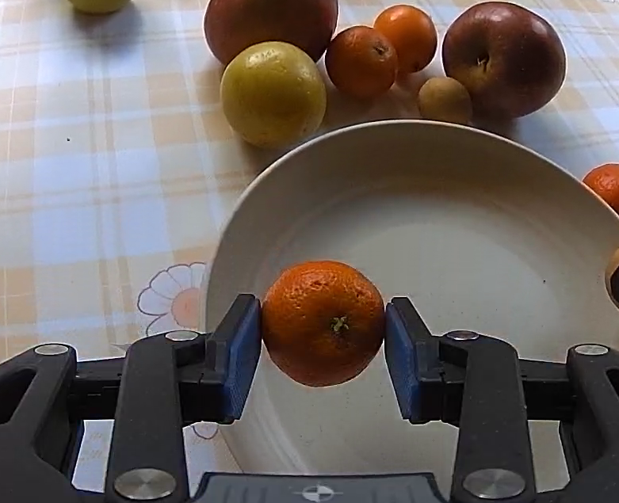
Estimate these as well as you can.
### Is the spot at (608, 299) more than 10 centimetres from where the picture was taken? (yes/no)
yes

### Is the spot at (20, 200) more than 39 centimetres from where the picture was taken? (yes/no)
no

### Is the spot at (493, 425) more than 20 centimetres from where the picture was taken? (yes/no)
no

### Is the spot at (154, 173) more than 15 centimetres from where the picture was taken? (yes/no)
yes

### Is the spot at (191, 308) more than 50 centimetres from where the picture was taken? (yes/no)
no

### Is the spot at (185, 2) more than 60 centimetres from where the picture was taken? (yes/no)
no

